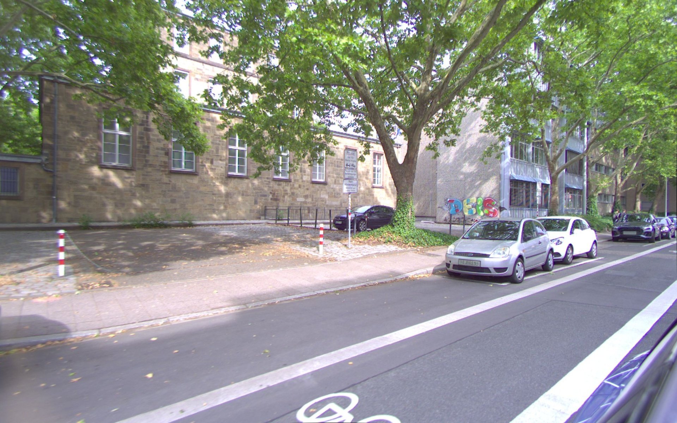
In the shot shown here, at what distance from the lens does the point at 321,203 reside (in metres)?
29.0

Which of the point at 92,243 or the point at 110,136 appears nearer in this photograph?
the point at 92,243

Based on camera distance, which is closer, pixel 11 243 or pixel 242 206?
pixel 11 243

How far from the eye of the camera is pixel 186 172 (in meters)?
22.1

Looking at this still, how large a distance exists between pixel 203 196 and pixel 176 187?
68.2 inches

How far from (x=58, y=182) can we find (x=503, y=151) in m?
26.0

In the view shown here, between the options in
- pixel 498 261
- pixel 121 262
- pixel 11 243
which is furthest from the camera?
pixel 11 243

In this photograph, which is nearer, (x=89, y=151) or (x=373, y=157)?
(x=89, y=151)

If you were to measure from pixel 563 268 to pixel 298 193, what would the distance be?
2025cm

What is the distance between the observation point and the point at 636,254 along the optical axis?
510 inches

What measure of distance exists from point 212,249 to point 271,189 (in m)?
15.0

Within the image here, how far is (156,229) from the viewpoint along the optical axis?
58.1 ft

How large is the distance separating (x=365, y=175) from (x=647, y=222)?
1975cm

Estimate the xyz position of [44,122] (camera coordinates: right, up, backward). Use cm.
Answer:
(-1459, 412, -1768)

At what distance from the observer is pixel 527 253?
26.6 ft

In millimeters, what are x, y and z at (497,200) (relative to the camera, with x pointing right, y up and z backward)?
(13026, 562, -27870)

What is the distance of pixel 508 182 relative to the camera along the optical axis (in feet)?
90.1

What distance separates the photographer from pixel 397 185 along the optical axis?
13626mm

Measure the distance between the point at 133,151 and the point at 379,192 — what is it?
2085 cm

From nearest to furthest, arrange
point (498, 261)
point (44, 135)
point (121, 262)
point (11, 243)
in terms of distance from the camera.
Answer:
1. point (498, 261)
2. point (121, 262)
3. point (11, 243)
4. point (44, 135)

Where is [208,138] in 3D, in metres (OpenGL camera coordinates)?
(-8.23, 4.38, -22.99)

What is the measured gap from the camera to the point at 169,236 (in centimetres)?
1427

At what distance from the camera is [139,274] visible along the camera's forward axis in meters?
7.42
